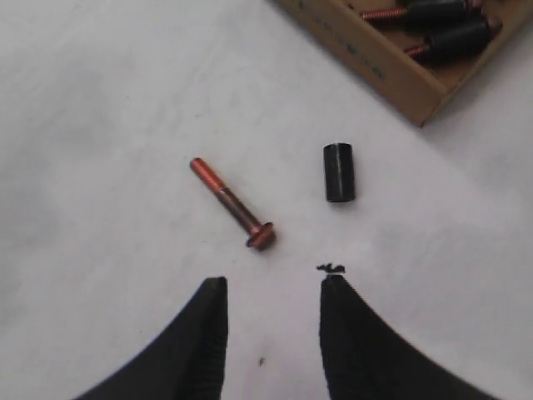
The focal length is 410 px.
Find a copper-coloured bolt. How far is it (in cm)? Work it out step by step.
Position in the image: (231, 206)
Endpoints: (210, 167), (268, 247)
Span in the image = √((268 - 210)² + (247 - 167)²) = 99 px
True span ≈ 6.2 cm
Depth = focal length · true span / span in the image = 410 · 6.2 / 99 = 25.7 cm
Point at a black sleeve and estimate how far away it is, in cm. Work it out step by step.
Position in the image: (339, 172)
Endpoints: (337, 142), (341, 201)
Span in the image = √((341 - 337)² + (201 - 142)²) = 59 px
True span ≈ 3.5 cm
Depth = focal length · true span / span in the image = 410 · 3.5 / 59 = 24.3 cm
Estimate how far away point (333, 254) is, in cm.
24.4
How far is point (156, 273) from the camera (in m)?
0.245
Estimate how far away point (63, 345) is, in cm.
23.8
